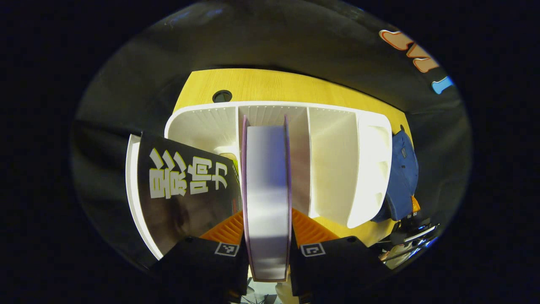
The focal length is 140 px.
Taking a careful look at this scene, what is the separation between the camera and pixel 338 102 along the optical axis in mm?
388

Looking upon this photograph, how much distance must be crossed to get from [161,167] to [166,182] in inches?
0.56

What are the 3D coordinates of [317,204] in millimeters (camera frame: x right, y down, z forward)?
(121, 144, 310)

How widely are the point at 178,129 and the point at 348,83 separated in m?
0.52

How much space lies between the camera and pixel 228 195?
0.21 meters

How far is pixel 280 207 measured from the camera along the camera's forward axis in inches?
3.75

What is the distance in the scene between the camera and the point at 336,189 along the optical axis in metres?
0.24

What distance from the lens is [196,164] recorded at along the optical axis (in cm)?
12.9

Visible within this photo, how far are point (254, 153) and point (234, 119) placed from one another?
8.1 centimetres

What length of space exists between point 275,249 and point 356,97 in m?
0.59

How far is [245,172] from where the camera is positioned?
0.10m

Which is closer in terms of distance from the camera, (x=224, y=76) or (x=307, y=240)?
(x=307, y=240)

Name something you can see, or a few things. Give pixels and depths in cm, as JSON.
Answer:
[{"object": "white bookshelf", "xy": [333, 169], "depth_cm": 24.6}, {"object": "black book", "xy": [185, 190], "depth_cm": 10.6}]

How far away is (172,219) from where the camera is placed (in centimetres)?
7.9

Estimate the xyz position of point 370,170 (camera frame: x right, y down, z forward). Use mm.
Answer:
(167, 29, 181)

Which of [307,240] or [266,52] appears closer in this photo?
[307,240]

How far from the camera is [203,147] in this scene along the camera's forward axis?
0.22 m

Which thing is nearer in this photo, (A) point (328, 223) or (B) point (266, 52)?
(B) point (266, 52)
